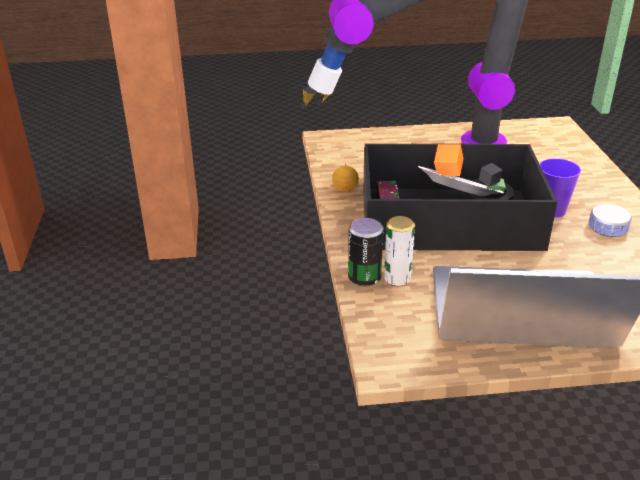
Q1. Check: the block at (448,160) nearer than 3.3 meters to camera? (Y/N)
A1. Y

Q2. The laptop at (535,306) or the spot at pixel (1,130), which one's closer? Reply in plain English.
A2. The laptop at (535,306) is closer to the camera.

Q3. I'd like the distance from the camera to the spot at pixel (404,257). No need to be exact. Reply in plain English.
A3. I'd say 1.4 meters.

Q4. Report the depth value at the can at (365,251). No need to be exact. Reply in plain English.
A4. 1.4 meters, roughly.

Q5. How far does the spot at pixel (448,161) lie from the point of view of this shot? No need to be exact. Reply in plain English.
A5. That's 1.6 meters.

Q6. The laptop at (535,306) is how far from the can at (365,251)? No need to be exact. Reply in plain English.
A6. I'd say 0.3 meters.

